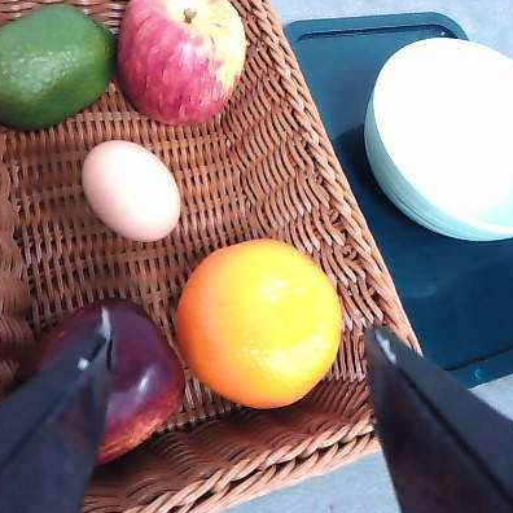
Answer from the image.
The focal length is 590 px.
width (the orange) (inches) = 3
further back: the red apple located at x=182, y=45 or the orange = red apple
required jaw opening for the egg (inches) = 2
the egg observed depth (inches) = 11
